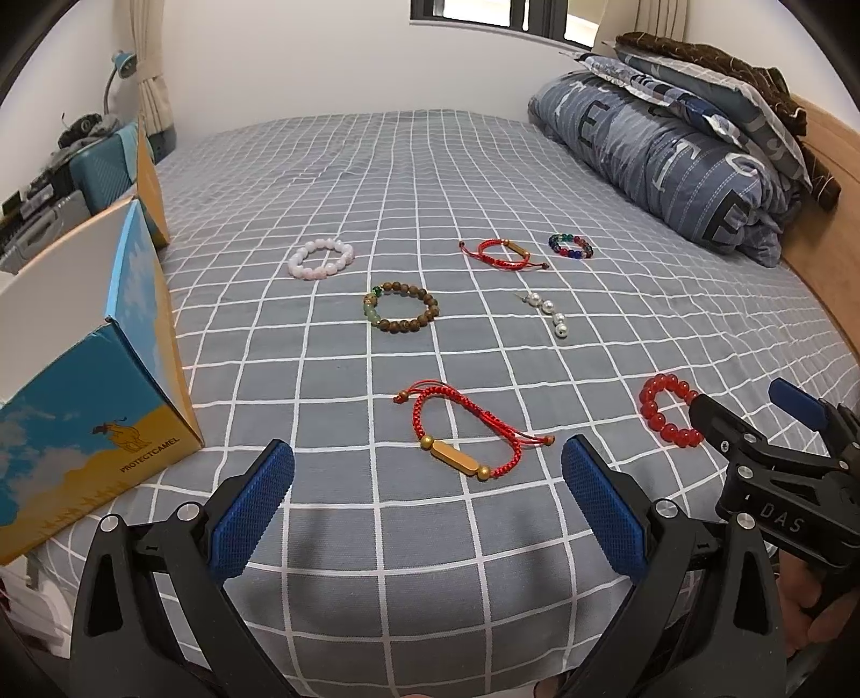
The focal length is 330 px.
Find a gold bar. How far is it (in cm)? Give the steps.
Pixel: (440, 449)
Edges: (432, 445), (477, 471)
Size in pixels = sqrt((477 - 432)^2 + (471 - 445)^2) = 52 px
True size: about 2.9 cm
Distance = focal length * true size / size in pixels = 330 * 2.9 / 52 = 18.4 cm
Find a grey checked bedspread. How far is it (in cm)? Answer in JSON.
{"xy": [395, 575], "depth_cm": 13.3}
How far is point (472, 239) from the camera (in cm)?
37.9
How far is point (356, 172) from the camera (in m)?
0.601
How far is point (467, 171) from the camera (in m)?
0.650
